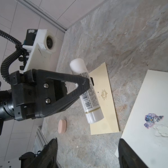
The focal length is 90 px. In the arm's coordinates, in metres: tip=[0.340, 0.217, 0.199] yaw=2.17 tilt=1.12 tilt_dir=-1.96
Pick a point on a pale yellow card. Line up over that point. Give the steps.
Pale yellow card: pixel (107, 110)
Where the gripper would land: (146, 137)
Offset right in the image: about -0.093 m
Offset up in the image: about 0.066 m
Image right, in the arm's axes = (cos(yaw), sin(yaw)) = (cos(2.17), sin(2.17)) = (-0.564, 0.826)
Image up, in the arm's axes = (-sin(yaw), cos(yaw)) = (-0.826, -0.564)
Move = offset right * image right + offset up * image up = -0.093 * (-0.564, 0.826) + 0.066 * (-0.826, -0.564) = (-0.002, -0.114) m
Goal = tip + move = (0.340, 0.217) + (-0.002, -0.114) = (0.338, 0.103) m
Distance to move = sqrt((-0.002)^2 + (-0.114)^2) = 0.114 m
Lined up before moving (within 0.02 m)? 0.114 >= 0.02, so no
